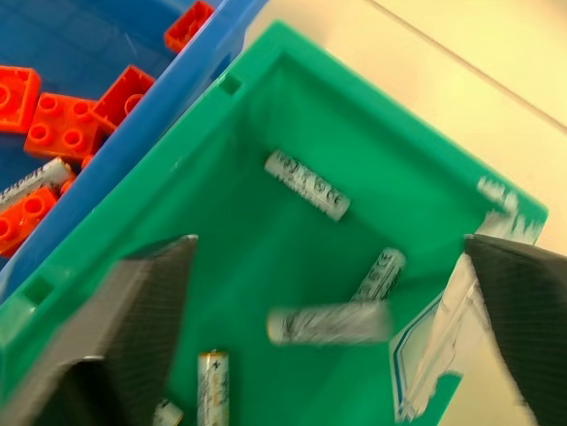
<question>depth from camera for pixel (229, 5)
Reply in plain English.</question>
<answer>That's 16.8 centimetres.</answer>
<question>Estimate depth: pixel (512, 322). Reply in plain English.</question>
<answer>8.1 centimetres, roughly.</answer>
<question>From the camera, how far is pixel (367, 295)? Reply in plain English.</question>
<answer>19.4 centimetres.</answer>
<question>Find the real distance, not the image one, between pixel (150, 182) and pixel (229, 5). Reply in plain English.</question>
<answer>Approximately 9.5 centimetres.</answer>
